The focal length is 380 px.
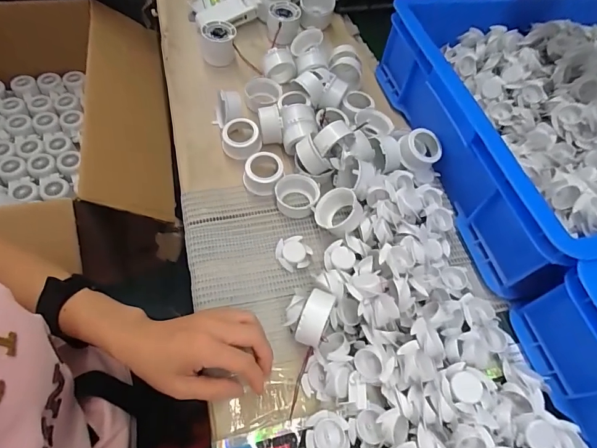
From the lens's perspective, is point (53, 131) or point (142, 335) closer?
point (142, 335)

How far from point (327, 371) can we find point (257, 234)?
17.1 centimetres

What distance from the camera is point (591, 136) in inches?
20.21

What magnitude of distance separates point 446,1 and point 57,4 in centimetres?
78.4

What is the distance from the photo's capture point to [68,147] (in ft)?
2.657

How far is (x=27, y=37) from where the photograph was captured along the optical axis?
827 mm

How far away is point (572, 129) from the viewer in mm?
520

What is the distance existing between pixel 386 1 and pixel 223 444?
0.760 metres

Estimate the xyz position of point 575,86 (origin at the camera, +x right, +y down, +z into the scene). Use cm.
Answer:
(37.3, -18.7, 53.5)

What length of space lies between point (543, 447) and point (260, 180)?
0.378 m

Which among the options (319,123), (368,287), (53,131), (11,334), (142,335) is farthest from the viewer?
(53,131)

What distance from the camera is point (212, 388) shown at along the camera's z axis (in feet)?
1.121

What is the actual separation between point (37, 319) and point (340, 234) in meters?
0.307

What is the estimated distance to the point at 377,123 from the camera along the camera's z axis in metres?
0.523

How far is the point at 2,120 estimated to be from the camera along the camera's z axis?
0.822 m

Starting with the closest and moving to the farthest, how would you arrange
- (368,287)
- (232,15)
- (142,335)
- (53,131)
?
(142,335) < (368,287) < (232,15) < (53,131)

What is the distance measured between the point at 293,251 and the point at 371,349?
0.133m

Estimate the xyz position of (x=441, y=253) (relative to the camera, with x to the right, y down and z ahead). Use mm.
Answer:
(161, 33, 446)

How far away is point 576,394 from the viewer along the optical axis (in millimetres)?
376

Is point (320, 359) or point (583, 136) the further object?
point (583, 136)

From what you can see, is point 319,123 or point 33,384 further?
point 319,123

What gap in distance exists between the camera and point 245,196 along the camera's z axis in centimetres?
47.3

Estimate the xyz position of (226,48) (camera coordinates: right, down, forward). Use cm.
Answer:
(-11.3, -27.5, 57.9)
